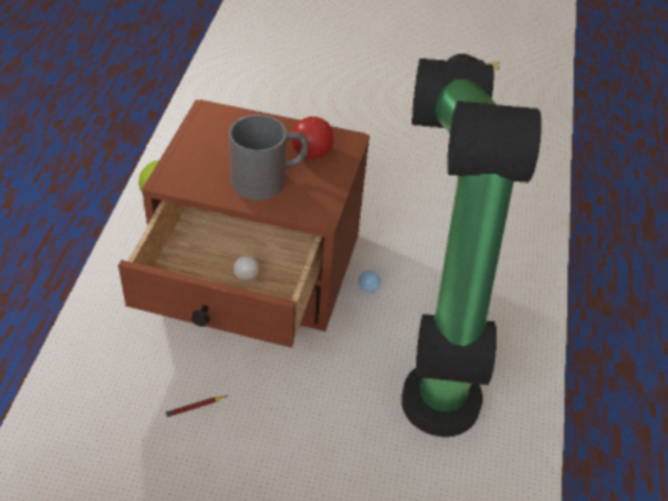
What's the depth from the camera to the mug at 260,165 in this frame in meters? 1.28 m
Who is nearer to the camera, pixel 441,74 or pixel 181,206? pixel 441,74
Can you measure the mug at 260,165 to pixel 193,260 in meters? 0.21 m
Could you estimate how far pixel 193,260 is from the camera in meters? 1.38 m
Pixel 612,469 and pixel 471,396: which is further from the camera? pixel 612,469
